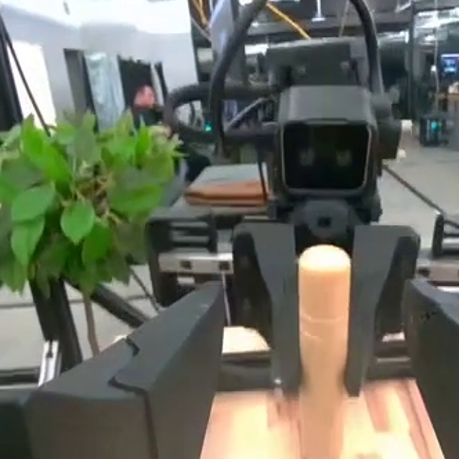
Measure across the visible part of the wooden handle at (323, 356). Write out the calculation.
Real span ~ 1.5 cm
Edge pixels: (302, 356), (346, 356)
Span in the image = 346 - 302 = 44 px
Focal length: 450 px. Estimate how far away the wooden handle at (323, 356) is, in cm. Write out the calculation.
Distance from the camera = focal length * real span / span in the image = 450 * 1.5 / 44 = 15.3 cm
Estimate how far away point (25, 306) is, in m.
2.963
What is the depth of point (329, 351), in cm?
15.1
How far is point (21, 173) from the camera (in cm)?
37.7
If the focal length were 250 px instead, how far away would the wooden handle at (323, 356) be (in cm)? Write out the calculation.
Distance from the camera = focal length * real span / span in the image = 250 * 1.5 / 44 = 8.5 cm
